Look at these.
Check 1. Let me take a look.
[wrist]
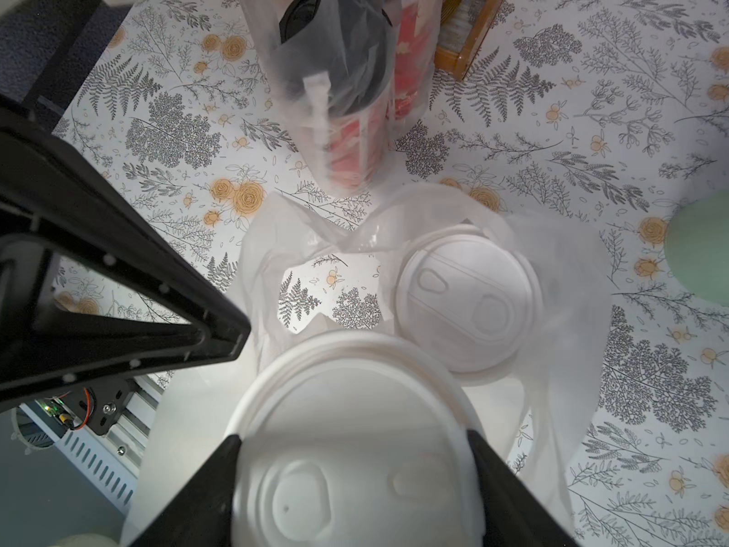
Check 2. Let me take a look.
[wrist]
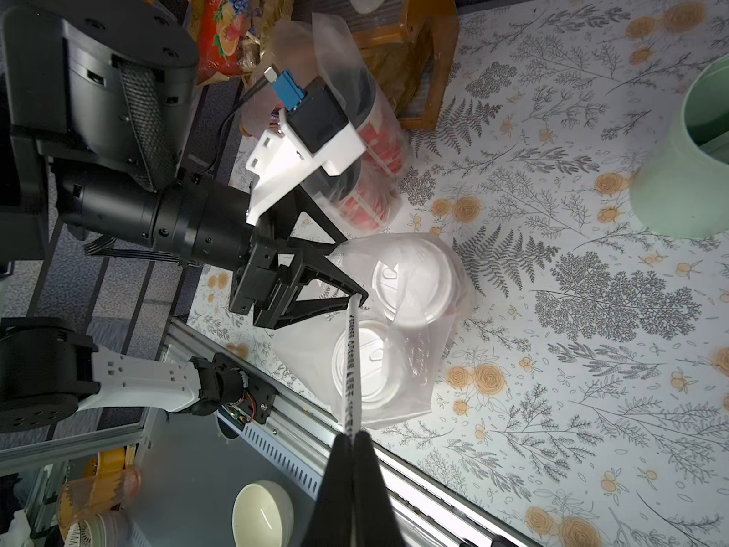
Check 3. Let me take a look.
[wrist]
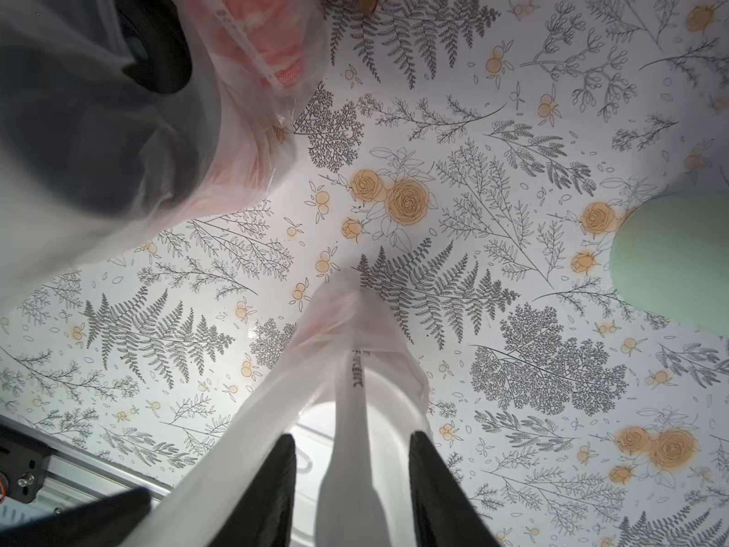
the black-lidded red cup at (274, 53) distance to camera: 19.7 centimeters
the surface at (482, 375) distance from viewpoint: 32.0 centimeters
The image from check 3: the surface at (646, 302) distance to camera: 29.2 centimeters
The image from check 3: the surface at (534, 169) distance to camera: 28.9 centimeters
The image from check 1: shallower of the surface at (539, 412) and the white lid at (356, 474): The white lid at (356, 474)
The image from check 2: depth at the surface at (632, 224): 39.9 centimeters
